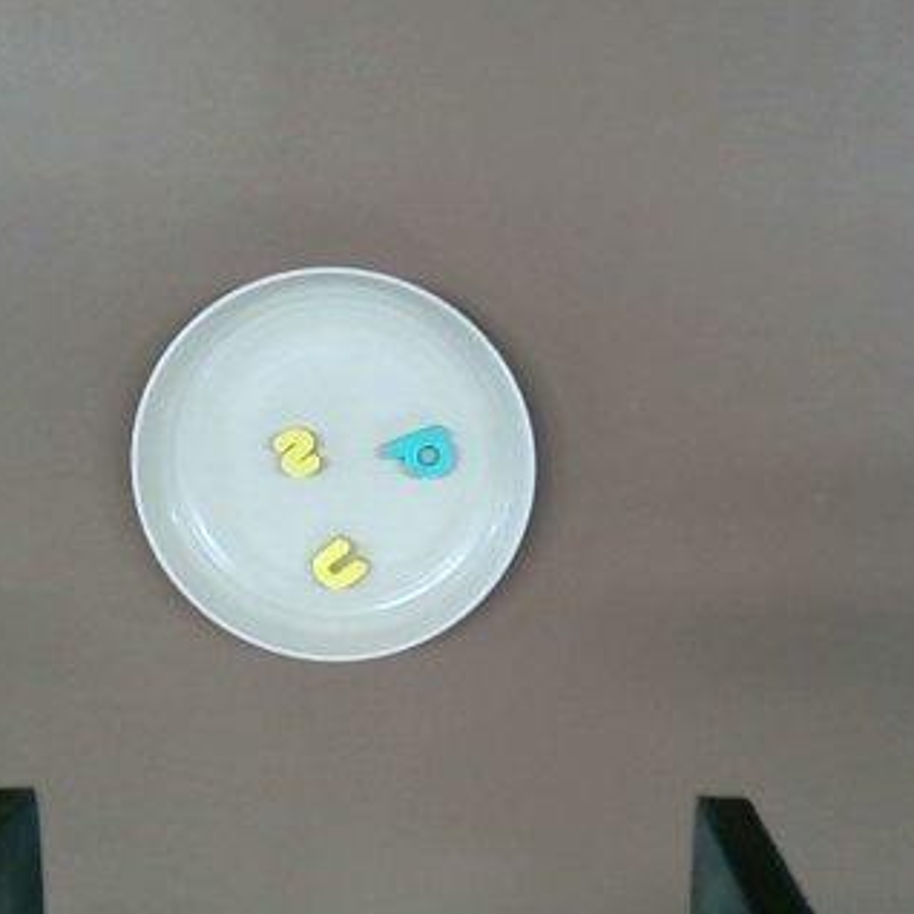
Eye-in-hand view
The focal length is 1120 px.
**Estimate the beige plate seen at x=185, y=541's real width, not how big it looks in the image.
A. 20 centimeters
B. 42 centimeters**
A.

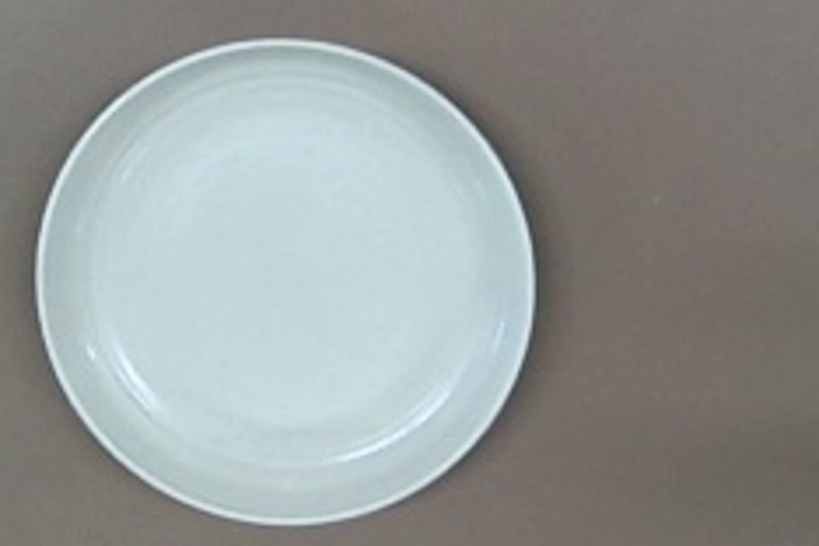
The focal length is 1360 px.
**Estimate the empty beige plate seen at x=292, y=281's real width, not how big it looks in the image.
A. 20 centimeters
B. 41 centimeters**
A.

